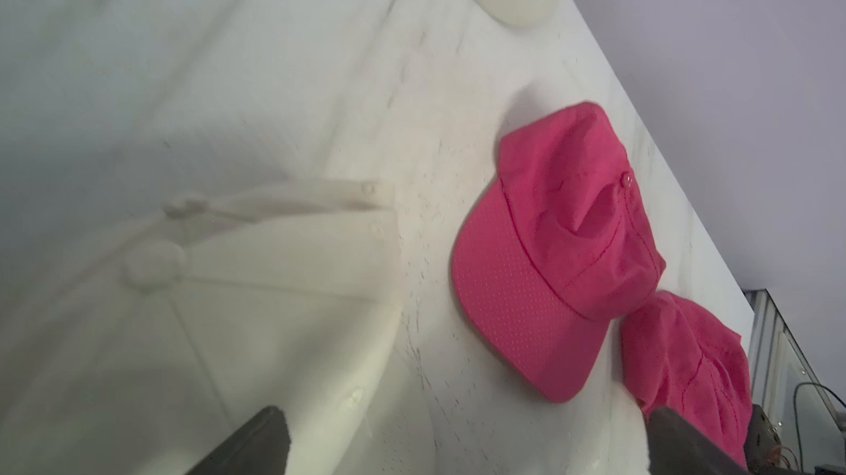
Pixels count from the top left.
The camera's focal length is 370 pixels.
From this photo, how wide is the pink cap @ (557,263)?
17.2 cm
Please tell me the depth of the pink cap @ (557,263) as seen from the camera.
30.3 cm
